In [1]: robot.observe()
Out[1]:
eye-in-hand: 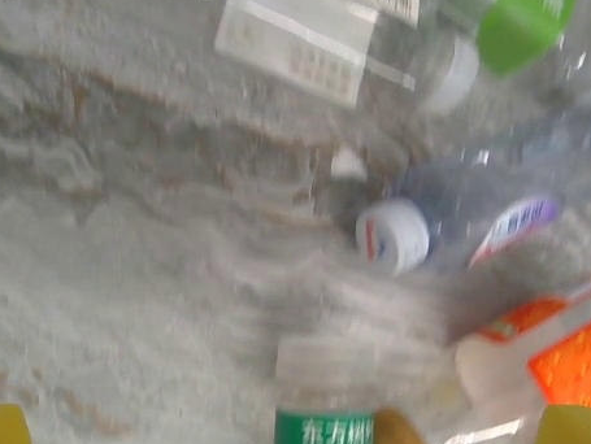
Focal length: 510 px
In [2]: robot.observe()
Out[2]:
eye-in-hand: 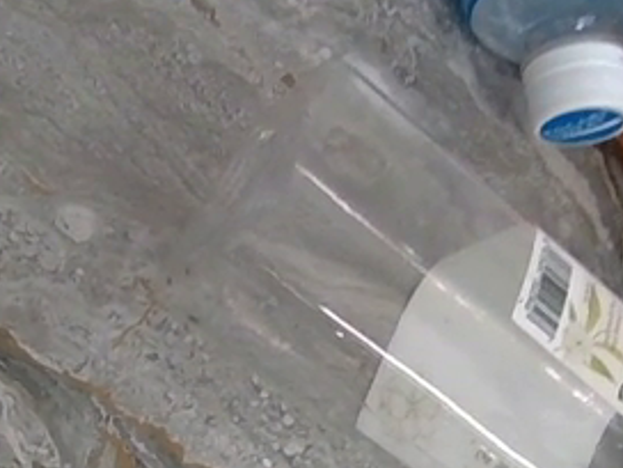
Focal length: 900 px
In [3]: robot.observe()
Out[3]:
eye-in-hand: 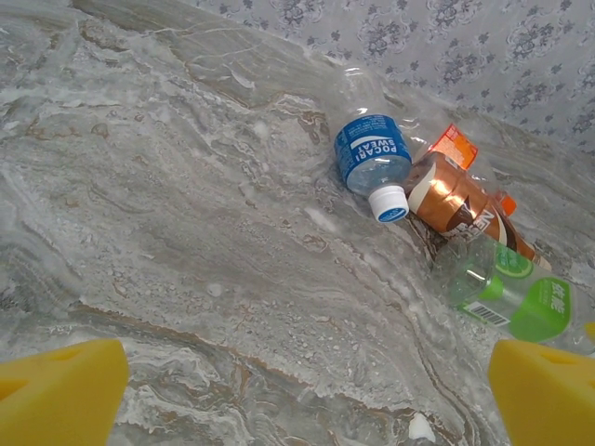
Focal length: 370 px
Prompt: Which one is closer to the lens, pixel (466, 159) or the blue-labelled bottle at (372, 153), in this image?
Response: blue-labelled bottle at (372, 153)

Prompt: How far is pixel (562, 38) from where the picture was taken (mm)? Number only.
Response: 447

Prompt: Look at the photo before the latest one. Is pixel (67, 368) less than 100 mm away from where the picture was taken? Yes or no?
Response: no

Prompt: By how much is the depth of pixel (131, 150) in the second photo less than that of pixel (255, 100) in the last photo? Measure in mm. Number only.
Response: 137

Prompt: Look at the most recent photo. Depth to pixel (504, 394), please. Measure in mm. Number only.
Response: 87

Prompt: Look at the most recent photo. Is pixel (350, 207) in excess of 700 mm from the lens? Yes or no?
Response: no

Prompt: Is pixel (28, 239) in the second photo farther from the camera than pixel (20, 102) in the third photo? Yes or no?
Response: no

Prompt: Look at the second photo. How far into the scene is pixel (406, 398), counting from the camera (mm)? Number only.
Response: 263

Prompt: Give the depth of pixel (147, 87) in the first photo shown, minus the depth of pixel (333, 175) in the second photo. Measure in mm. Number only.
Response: -42

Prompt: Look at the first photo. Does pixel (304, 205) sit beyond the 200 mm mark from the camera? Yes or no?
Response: yes

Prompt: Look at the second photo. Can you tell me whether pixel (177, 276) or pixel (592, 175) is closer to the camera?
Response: pixel (177, 276)

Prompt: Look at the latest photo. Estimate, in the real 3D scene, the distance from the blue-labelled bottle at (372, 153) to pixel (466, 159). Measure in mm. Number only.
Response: 117

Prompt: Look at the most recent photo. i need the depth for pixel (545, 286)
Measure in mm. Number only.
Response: 293

